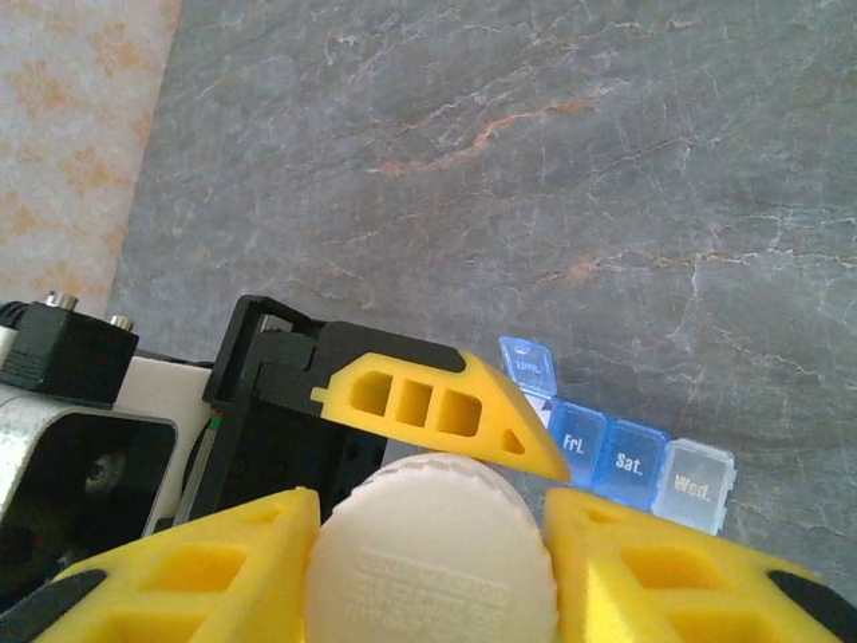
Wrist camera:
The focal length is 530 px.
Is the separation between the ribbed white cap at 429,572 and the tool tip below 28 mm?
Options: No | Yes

Yes

